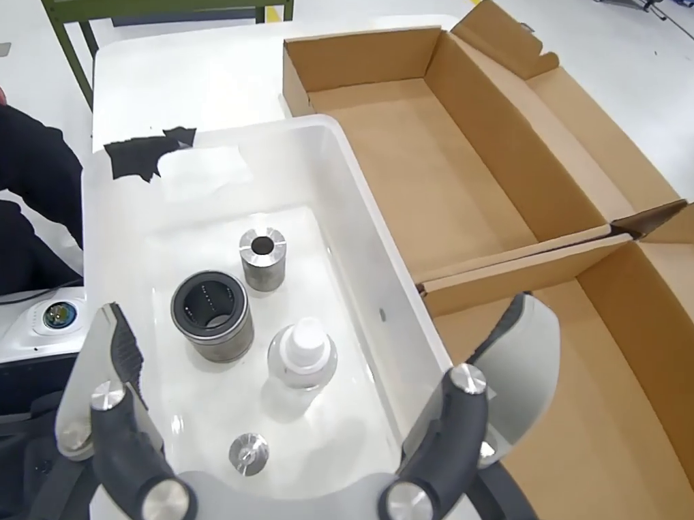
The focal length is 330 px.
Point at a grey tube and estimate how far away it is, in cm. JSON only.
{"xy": [264, 261], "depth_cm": 25.4}
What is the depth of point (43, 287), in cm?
55.4
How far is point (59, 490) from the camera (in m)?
0.072
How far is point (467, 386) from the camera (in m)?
0.080
